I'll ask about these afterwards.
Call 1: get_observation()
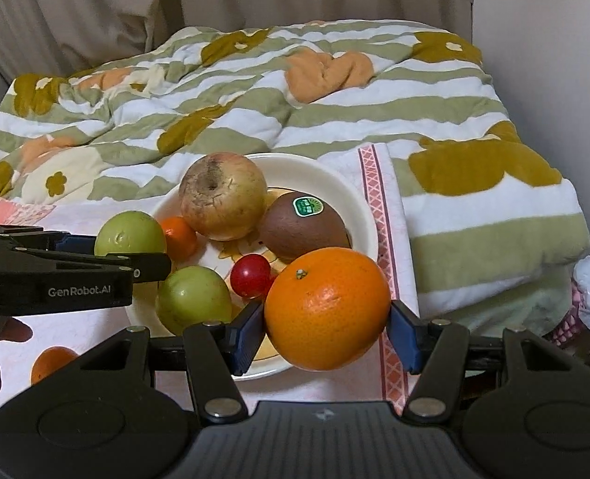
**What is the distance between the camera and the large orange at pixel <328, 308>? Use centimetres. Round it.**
12

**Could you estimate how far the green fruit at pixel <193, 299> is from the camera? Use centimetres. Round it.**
22

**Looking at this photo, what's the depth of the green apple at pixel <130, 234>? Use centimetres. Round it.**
22

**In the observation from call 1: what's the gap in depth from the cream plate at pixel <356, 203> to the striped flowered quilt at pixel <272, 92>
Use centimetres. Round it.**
45

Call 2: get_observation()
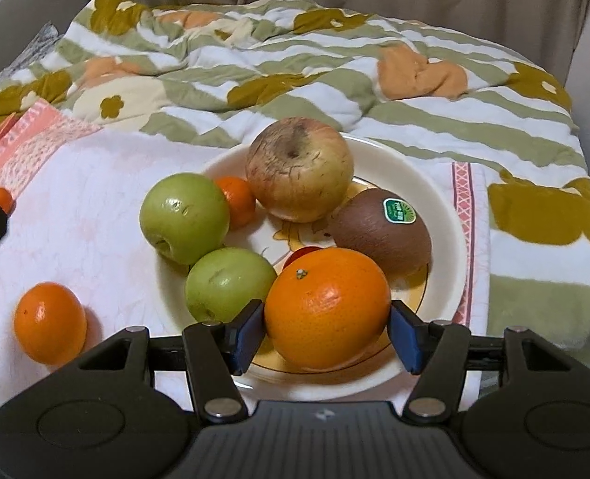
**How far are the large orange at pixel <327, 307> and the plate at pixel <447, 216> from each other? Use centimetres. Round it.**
13

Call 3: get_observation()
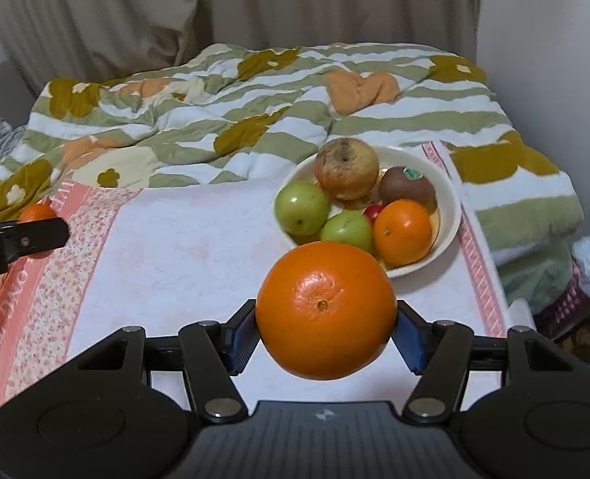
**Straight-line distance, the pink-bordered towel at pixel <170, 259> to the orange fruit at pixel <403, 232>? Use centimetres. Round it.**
27

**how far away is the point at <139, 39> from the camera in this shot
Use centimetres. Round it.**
120

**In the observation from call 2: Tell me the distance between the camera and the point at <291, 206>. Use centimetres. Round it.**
22

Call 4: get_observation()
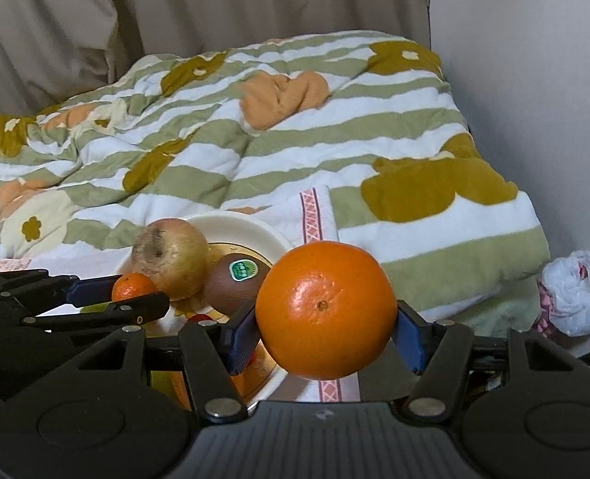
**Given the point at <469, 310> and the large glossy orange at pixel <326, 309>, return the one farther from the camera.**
point at <469, 310>

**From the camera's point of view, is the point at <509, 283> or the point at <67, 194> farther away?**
point at <67, 194>

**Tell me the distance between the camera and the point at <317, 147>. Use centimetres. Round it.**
70

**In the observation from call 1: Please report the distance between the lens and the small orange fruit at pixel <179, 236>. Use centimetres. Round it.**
28

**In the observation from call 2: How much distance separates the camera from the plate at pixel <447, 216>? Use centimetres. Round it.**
21

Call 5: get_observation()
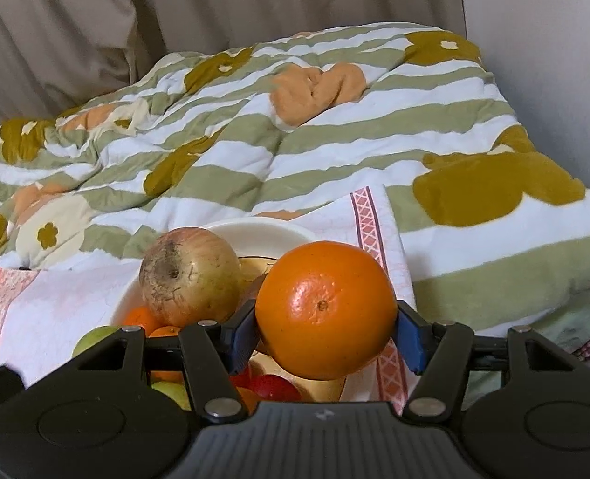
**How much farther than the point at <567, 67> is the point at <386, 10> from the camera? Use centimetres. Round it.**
57

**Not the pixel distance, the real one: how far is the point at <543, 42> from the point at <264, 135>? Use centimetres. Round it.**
67

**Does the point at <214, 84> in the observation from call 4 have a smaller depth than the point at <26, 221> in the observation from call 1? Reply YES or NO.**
NO

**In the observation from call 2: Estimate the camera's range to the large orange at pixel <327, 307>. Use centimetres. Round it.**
12

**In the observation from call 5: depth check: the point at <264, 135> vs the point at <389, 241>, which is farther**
point at <264, 135>

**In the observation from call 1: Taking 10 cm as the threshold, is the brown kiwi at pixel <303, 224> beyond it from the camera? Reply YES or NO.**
YES

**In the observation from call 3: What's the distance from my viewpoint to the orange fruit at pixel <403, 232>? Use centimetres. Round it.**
30

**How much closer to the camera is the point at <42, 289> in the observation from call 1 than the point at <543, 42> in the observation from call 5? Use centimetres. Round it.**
42

